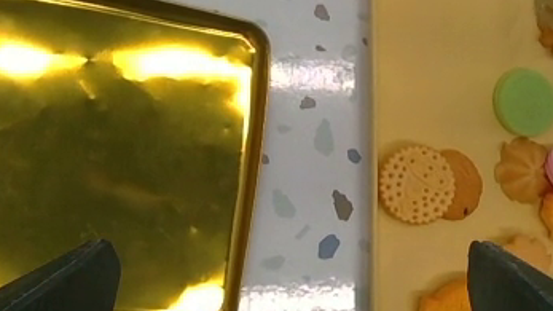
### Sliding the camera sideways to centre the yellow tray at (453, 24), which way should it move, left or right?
Right.

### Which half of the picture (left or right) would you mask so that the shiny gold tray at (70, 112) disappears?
Left.

